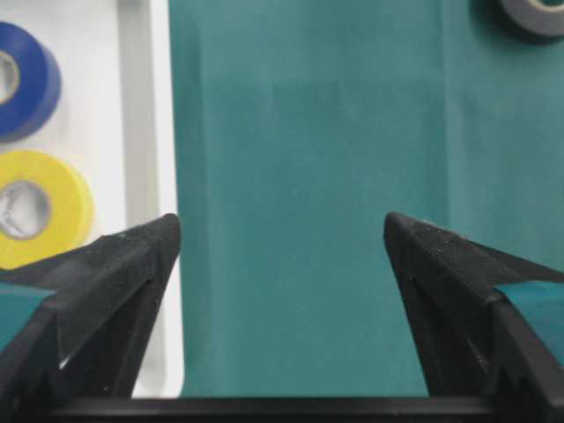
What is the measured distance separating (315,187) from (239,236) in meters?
0.059

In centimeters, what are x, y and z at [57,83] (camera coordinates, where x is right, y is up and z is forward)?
(-14.3, 7.8, 36.5)

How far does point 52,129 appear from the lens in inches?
14.84

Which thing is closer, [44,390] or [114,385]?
[44,390]

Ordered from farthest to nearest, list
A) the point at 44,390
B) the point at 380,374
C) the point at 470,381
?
the point at 380,374, the point at 470,381, the point at 44,390

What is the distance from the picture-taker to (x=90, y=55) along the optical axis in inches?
14.94

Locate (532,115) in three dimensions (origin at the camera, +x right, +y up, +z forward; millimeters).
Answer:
(166, 57, 367)

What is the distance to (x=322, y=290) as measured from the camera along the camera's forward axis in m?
0.361

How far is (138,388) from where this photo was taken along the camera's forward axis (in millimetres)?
339

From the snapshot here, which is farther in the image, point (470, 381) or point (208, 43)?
point (208, 43)

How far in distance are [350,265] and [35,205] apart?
0.674ft

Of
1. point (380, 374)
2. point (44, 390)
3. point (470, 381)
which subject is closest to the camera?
point (44, 390)

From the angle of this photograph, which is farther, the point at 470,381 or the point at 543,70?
the point at 543,70

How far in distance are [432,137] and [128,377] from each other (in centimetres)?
28.8

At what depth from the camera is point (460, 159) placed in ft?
1.203

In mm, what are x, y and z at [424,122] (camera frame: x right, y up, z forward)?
(96, 53, 369)

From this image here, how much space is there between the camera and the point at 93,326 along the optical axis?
10.6 centimetres

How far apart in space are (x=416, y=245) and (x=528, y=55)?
0.951ft

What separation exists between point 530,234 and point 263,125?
18.6cm

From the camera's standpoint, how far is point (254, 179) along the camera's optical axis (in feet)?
1.216

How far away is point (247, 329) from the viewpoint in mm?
363

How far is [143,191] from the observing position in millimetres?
371

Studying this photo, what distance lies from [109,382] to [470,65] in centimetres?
32.4
